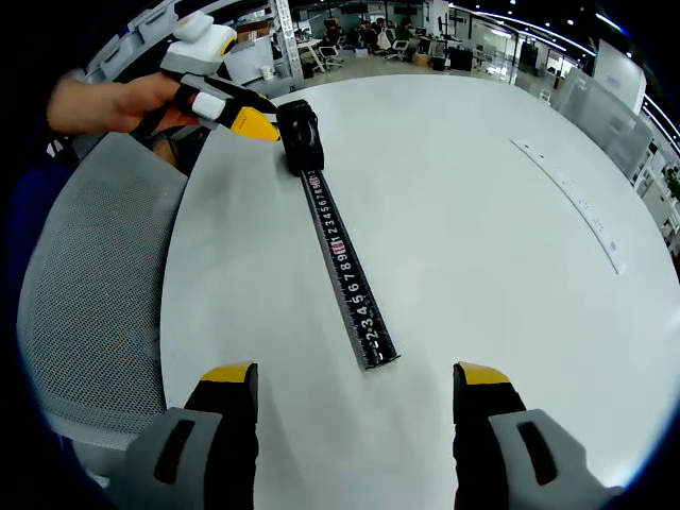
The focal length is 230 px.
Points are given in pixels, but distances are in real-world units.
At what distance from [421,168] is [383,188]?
2.45 inches

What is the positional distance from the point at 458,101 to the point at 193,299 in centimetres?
59.9

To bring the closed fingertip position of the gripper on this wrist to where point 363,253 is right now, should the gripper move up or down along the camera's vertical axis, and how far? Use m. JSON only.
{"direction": "up", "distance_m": 0.068}

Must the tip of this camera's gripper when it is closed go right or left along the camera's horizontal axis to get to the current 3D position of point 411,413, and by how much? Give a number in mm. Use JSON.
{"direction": "right", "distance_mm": 41}

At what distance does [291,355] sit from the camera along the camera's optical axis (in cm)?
16.0

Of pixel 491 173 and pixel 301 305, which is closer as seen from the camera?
pixel 301 305

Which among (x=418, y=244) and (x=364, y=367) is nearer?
(x=364, y=367)

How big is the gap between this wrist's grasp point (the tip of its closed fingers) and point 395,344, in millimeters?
43

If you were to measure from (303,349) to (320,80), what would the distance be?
13.341 ft

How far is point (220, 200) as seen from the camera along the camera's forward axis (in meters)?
0.27

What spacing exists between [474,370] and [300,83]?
115.1 centimetres

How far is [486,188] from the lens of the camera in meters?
0.22

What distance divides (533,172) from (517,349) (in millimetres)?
269

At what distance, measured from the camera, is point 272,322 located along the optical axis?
17.4 cm

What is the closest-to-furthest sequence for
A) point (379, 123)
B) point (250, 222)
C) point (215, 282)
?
point (215, 282), point (250, 222), point (379, 123)

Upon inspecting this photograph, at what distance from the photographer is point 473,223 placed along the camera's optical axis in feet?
0.66

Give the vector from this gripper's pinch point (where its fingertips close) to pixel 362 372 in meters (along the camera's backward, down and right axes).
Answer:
(-0.023, 0.019, 0.007)

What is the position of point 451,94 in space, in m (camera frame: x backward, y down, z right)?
(-0.397, -0.405, 0.250)

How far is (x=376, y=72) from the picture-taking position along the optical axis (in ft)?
9.07

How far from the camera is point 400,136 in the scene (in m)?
0.29

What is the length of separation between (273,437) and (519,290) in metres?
0.24

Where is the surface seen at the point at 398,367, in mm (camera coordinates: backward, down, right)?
(-147, 77, 37)

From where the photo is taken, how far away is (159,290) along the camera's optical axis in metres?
0.23

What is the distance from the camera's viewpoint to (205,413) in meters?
0.05

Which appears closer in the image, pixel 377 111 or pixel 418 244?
pixel 418 244

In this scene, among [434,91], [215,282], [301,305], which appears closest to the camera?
[301,305]

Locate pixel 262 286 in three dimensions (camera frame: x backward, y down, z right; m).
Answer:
(-0.193, 0.023, -0.077)
